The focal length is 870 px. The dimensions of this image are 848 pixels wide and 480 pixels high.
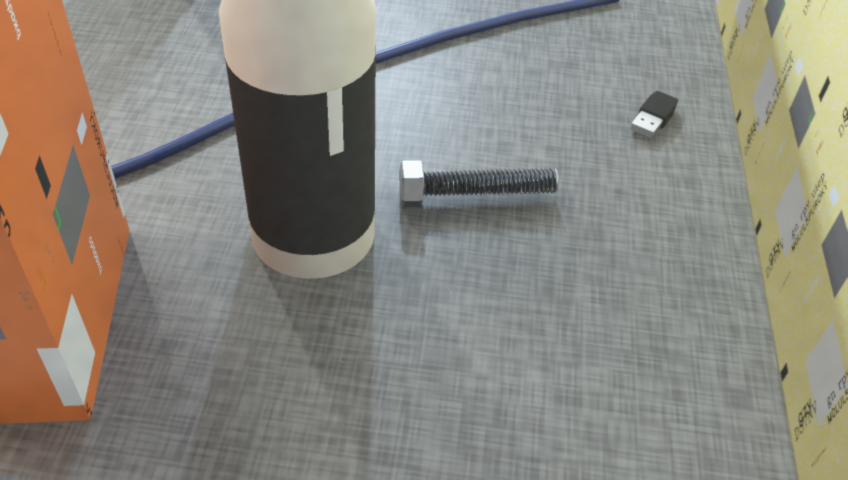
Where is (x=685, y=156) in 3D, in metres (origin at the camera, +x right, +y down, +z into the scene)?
(0.130, -0.042, 0.435)

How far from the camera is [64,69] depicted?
300 mm

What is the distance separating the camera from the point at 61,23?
0.30 meters

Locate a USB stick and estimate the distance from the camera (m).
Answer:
(654, 114), 0.445 m

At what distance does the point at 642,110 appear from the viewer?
44.8 centimetres

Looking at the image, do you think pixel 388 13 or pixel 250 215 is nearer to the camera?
pixel 250 215

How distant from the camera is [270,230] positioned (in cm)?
35.4

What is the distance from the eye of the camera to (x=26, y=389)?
11.90 inches

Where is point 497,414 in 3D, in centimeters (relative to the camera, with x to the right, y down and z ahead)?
(2.8, 6.6, 33.0)

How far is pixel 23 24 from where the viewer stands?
0.861 ft

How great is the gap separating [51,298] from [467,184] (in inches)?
7.35

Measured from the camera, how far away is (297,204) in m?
0.34

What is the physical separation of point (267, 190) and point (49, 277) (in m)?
0.09

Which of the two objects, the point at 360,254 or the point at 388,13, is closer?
the point at 360,254

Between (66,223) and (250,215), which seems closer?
(66,223)

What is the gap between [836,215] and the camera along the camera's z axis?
71.1 centimetres

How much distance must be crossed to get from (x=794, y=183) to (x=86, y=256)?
685 millimetres

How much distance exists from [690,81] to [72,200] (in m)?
0.33
